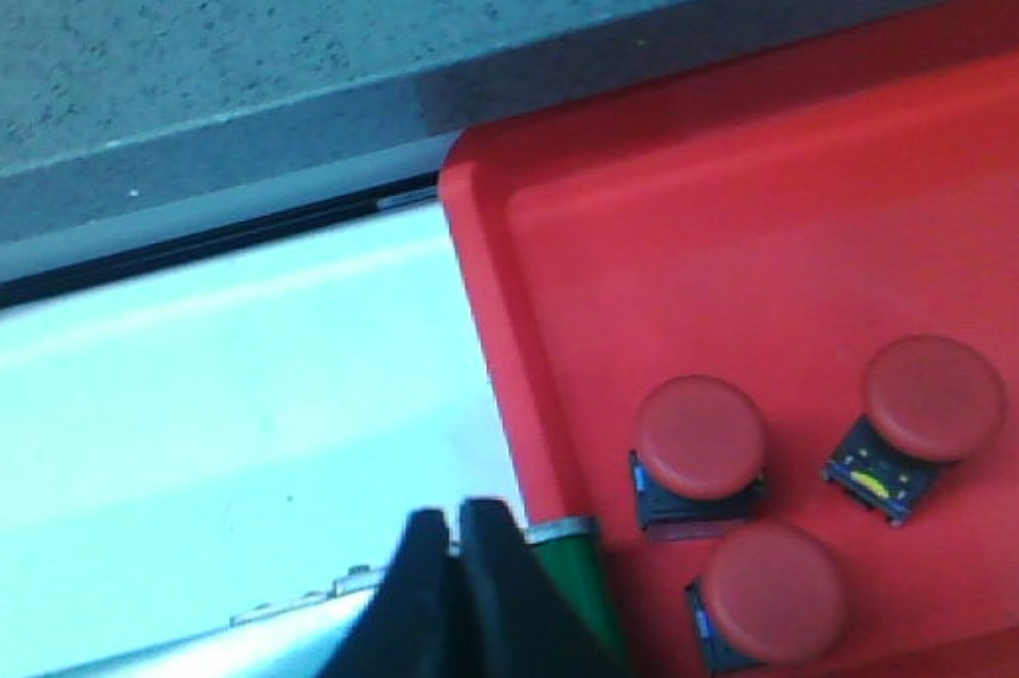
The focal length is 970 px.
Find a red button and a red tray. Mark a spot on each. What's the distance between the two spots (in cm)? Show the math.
Red button: at (774, 593), depth: about 25.0 cm
Red tray: at (752, 220), depth: about 38.2 cm
Gap across the image: about 11.4 cm
Depth gap = 38.2 - 25.0 = 13.2 cm
Total distance = sqrt(gap across the image^2 + depth gap^2) = sqrt(11.4^2 + 13.2^2) = 17.4 cm
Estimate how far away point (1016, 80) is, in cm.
38.4
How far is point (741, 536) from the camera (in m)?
0.26
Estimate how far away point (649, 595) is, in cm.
32.7
